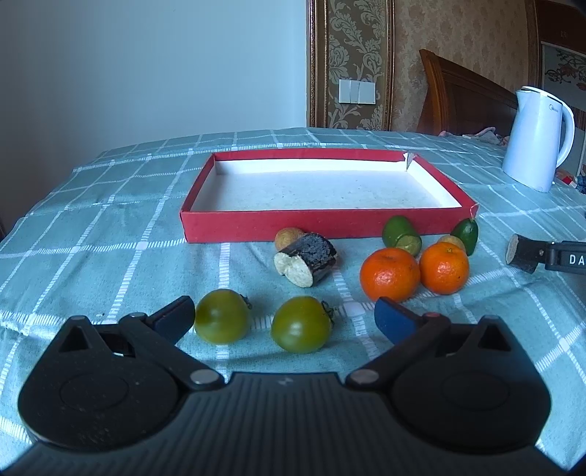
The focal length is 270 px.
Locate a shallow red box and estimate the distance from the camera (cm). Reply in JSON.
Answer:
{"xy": [256, 225], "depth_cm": 23.7}

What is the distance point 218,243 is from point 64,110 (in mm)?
820

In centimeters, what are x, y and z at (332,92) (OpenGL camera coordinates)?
(16.5, 48.3, -85.1)

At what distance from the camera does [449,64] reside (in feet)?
3.303

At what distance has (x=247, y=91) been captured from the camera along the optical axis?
0.819 m

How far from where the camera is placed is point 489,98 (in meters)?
1.206

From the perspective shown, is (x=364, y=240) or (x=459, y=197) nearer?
(x=364, y=240)

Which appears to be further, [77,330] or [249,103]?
[249,103]

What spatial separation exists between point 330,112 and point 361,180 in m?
0.624

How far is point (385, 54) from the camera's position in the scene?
2.797ft

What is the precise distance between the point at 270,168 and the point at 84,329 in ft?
1.144

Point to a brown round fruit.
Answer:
(289, 237)

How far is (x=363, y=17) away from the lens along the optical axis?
2.439ft

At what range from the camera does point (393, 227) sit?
0.744ft

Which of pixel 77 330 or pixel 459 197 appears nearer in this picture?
pixel 77 330

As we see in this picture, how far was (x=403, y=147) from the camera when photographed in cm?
56.1

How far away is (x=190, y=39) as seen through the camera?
2.154 feet

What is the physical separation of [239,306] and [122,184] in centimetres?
34.7

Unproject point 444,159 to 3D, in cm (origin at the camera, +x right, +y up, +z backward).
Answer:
(34.8, 15.7, -50.7)
